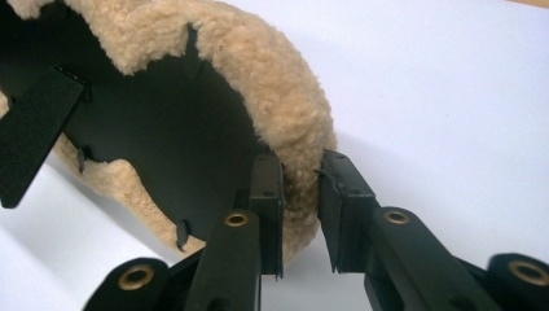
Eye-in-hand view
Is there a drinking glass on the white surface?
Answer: No, there isn't
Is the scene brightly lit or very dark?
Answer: Brightly lit
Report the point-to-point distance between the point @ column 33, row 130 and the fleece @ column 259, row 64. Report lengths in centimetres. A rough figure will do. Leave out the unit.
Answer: 13
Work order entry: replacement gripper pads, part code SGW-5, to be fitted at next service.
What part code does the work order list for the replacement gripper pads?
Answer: SGW-5
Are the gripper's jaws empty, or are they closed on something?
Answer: The jaws are closed on the fuzzy tan edge of an object.
